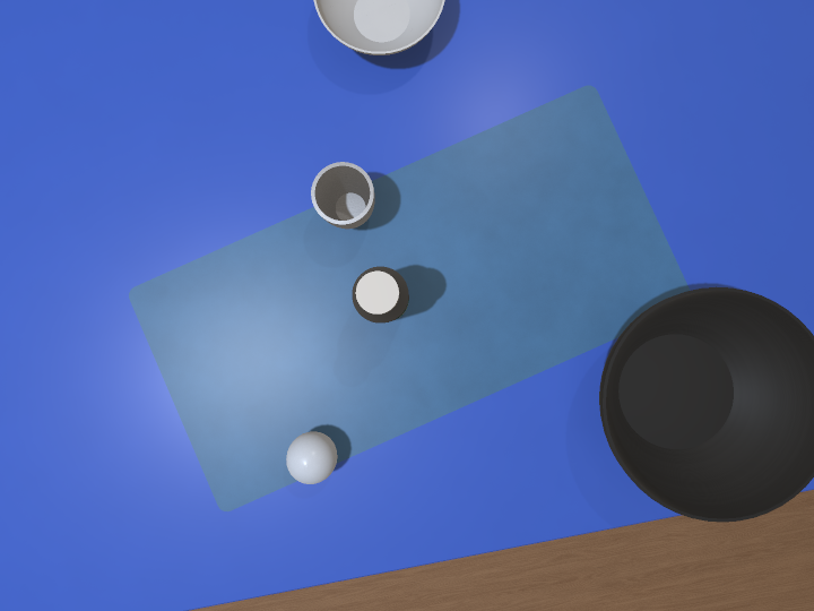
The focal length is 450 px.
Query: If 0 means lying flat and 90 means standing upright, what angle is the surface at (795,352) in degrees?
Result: 65
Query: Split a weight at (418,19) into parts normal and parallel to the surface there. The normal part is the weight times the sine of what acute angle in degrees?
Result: 48
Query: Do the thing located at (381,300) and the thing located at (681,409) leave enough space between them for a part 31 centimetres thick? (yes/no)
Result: no
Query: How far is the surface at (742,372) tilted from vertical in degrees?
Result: 46
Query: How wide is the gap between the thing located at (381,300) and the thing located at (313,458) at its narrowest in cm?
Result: 11
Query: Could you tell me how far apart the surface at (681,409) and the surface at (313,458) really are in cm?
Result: 32
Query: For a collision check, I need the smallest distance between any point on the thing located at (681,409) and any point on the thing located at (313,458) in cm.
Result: 22
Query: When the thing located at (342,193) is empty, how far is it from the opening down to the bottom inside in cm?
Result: 5
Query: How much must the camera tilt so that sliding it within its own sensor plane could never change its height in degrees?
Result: 2
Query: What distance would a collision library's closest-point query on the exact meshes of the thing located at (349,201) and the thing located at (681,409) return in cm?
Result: 22
